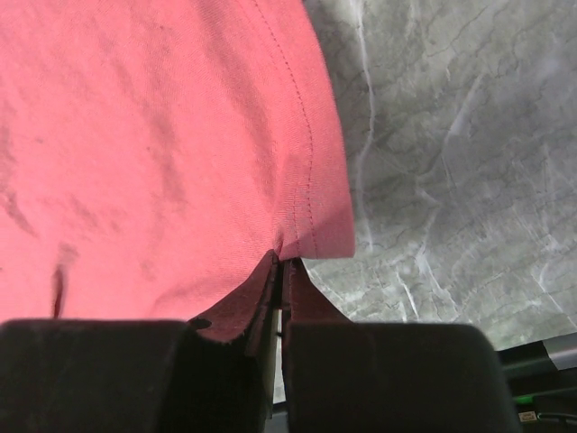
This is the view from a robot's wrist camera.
Of the surface at (494,67) and the surface at (477,248), the lower depth value goes to the surface at (494,67).
The direct distance between the surface at (260,190) and the surface at (33,176) works out to 5.2 inches.
Of the surface at (323,273) and the surface at (448,232), the shallower in depth is the surface at (448,232).
The distance separating the surface at (448,232) and the surface at (477,248) is roughly 0.6 inches.
The distance between the camera and the surface at (260,190) comes out to 6.2 inches.
Going straight from the surface at (494,67) to the surface at (135,131) covers 5.8 inches.
The surface at (135,131) and the surface at (33,176) differ in depth, and the closer of them is the surface at (135,131).
